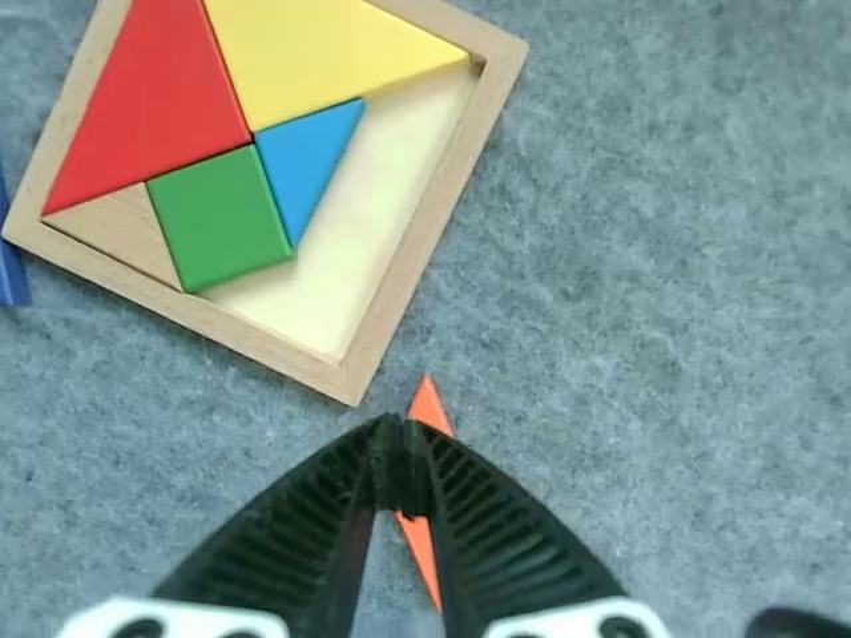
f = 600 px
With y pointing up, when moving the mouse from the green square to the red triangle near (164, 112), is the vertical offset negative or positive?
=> Positive
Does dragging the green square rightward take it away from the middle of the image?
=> No
